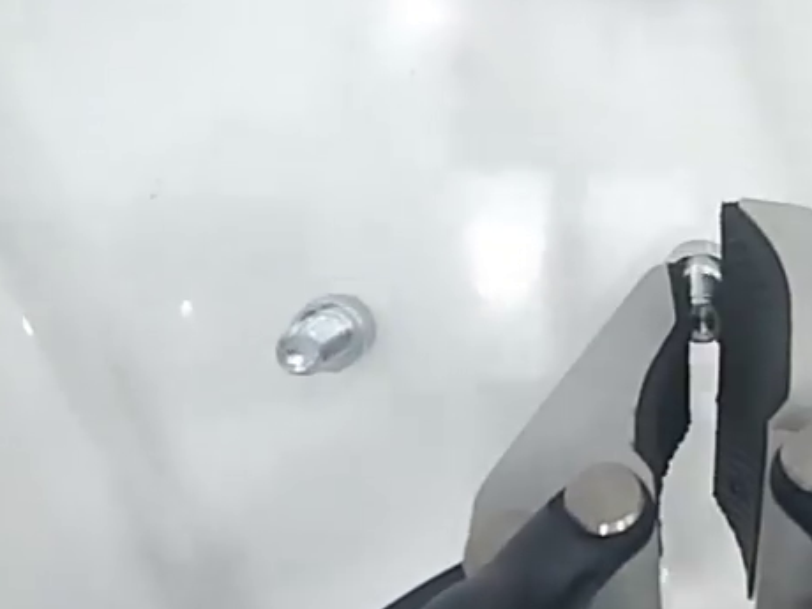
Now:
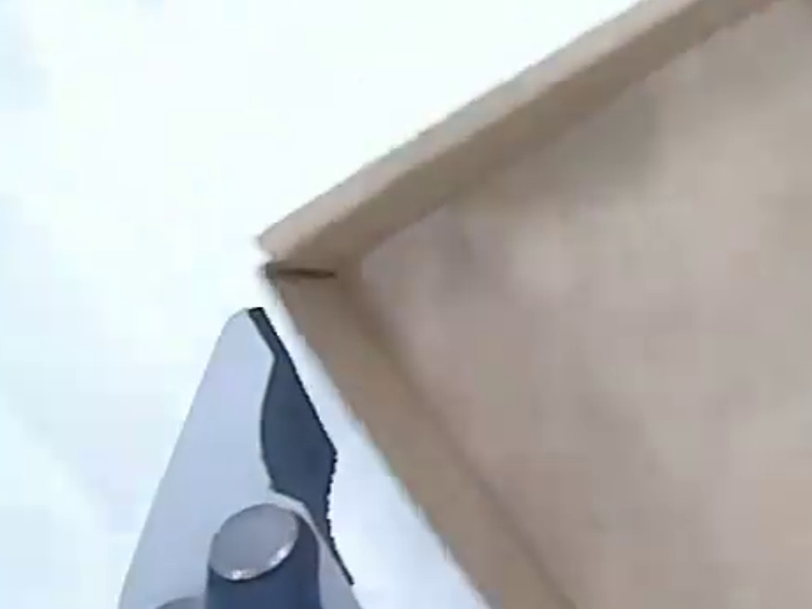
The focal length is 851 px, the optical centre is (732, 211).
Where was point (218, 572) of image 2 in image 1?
on the gripper
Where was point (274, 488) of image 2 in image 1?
on the gripper
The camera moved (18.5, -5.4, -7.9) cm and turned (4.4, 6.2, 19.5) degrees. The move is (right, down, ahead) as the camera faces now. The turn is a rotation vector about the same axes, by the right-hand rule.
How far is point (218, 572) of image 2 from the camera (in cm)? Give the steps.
In image 1: it moves with the camera, so can't triangulate
Depth ≈ 7.7 cm
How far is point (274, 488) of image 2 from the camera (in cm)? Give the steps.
In image 1: it moves with the camera, so can't triangulate
Depth ≈ 8.8 cm
